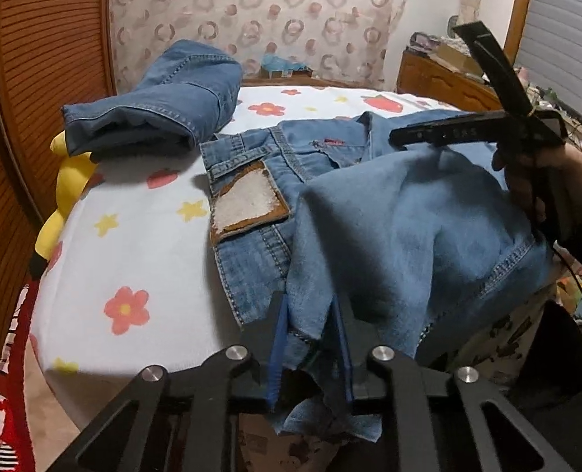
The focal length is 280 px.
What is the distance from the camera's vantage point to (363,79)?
6.477 ft

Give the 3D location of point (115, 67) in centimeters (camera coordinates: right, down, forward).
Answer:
(-136.8, -126.7, 152.4)

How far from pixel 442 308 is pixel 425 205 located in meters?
0.063

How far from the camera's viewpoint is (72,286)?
0.513 ft

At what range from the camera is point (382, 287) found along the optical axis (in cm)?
11.7

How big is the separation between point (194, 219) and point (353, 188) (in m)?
0.131

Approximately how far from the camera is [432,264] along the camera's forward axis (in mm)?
129

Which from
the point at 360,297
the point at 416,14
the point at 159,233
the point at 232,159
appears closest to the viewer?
the point at 360,297

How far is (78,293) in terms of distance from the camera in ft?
0.504

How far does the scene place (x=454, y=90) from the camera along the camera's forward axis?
146.3 cm

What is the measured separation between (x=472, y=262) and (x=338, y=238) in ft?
0.288

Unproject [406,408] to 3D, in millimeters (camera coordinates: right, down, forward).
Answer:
(27, 42, 53)

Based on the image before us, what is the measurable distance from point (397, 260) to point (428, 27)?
258.6 cm

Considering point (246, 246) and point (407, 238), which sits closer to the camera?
point (407, 238)

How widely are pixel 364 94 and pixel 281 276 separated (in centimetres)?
46.6

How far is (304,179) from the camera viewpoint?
197mm

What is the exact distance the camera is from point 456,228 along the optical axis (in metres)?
0.150

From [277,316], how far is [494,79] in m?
0.245

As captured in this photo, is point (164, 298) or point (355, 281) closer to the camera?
point (355, 281)

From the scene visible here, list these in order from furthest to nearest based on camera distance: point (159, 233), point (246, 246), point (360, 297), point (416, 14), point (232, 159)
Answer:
point (416, 14), point (232, 159), point (159, 233), point (246, 246), point (360, 297)

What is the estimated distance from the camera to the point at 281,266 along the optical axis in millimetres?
142

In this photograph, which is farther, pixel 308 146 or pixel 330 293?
pixel 308 146

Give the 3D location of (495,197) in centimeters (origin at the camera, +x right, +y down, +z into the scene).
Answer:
(17.0, -3.2, 18.6)
